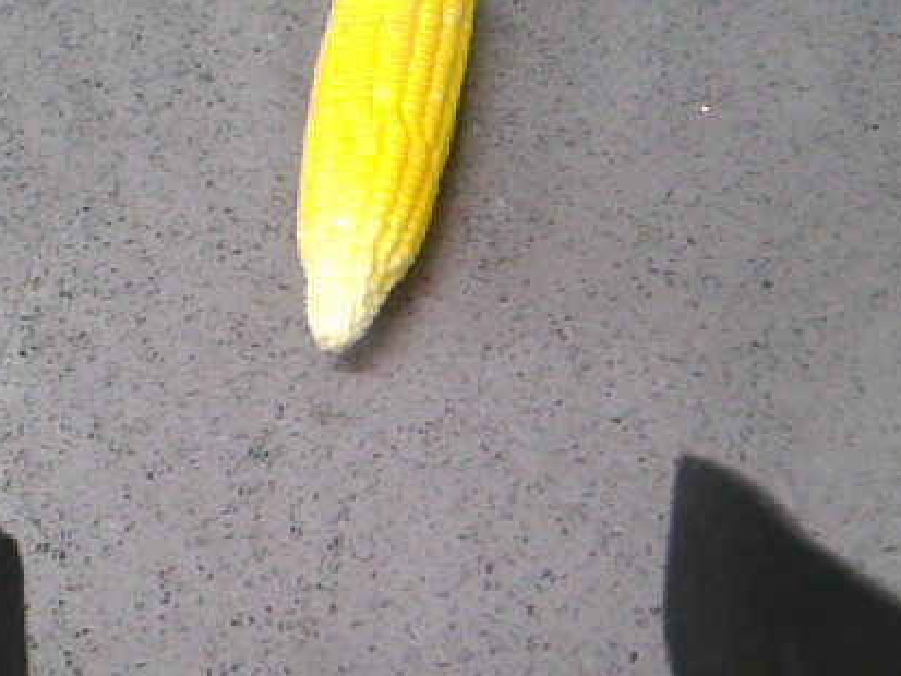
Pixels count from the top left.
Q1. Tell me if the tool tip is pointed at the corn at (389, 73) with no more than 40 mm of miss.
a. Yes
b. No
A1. a.

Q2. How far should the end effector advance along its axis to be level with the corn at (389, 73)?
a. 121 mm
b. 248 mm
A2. b.

